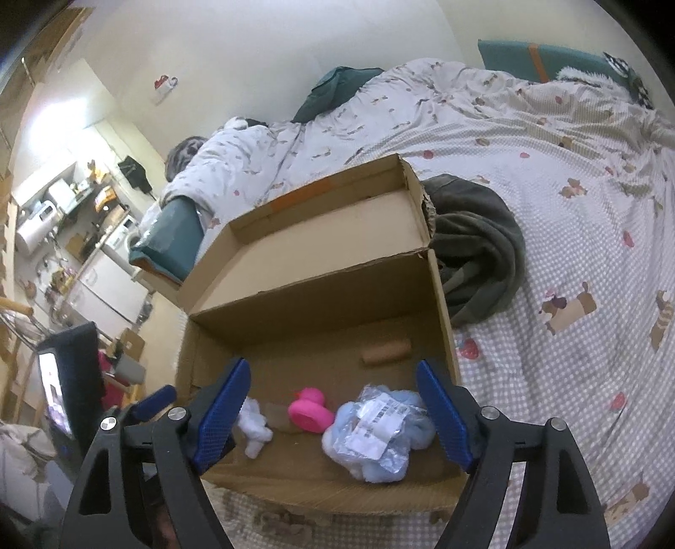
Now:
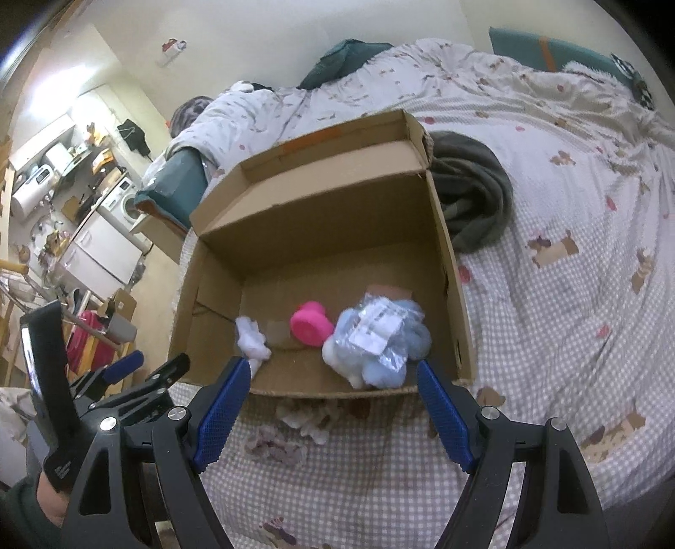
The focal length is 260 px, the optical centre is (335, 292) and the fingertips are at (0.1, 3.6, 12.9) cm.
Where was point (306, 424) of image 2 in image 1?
[308, 514]
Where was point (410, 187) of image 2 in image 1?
[409, 266]
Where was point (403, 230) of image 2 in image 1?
[405, 306]
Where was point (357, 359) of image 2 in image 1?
[356, 459]
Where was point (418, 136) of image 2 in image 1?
[417, 194]
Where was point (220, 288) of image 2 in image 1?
[217, 366]
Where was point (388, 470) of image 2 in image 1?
out of view
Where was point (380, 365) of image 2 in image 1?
[380, 467]
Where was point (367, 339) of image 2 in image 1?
[365, 443]
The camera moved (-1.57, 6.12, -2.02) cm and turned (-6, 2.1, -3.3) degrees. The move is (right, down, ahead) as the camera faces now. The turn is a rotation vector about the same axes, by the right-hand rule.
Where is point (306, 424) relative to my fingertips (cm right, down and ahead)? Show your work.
Same point in image 1: (308, 514)
Lens distortion: too large to triangulate
Depth by eye: about 22.1 cm
Right of the camera: about -2.7 cm
Down from the camera: about 12.4 cm
From the fingertips = (right, down, depth) - fingertips = (-2.7, 12.4, 22.1) - (0.1, 3.6, 12.9) = (-2.8, 8.8, 9.2) cm
If I closed now, would that point be between the fingertips? no
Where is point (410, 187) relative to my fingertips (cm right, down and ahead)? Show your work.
Same point in image 1: (409, 266)
Lens distortion: too large to triangulate
Depth by eye: about 22.5 cm
Right of the camera: about 7.1 cm
Down from the camera: about -10.0 cm
From the fingertips = (right, down, depth) - fingertips = (7.1, -10.0, 22.5) - (0.1, 3.6, 12.9) = (7.0, -13.6, 9.6) cm
If I closed now, would that point be between the fingertips? no
